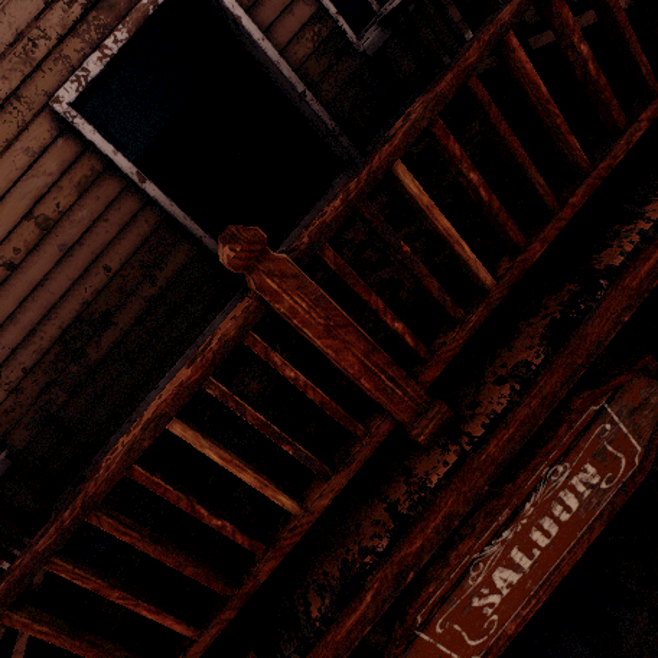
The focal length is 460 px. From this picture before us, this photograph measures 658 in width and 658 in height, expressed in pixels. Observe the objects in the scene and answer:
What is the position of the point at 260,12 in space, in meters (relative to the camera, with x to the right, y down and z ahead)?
(-0.64, -2.85, 4.19)

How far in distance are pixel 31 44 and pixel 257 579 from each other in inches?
169

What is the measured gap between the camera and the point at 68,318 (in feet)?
13.3

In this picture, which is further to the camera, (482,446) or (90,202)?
(90,202)

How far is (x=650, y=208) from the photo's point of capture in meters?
1.92

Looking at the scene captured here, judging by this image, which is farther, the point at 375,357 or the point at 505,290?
the point at 505,290

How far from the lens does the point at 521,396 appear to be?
1.81 metres

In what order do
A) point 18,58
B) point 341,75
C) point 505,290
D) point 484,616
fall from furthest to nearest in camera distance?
point 341,75 → point 18,58 → point 484,616 → point 505,290

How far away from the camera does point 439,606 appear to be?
1931 millimetres

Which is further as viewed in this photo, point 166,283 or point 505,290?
point 166,283

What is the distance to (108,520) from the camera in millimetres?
1473

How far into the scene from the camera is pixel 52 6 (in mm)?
3567

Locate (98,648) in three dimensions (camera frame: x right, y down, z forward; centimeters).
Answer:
(-83, 115, 156)

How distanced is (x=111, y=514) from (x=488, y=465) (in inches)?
55.3

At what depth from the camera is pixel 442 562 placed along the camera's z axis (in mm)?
1884

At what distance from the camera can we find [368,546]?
5.69 feet

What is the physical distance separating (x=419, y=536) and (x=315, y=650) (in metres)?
0.58

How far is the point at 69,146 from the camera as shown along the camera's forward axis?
3791 mm

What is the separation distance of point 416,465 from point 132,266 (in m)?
3.39

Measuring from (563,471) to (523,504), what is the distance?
229 mm

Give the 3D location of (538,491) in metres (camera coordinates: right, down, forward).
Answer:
(0.87, 0.68, 2.01)

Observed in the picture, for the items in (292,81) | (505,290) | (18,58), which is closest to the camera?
(505,290)

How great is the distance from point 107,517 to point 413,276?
1.37m
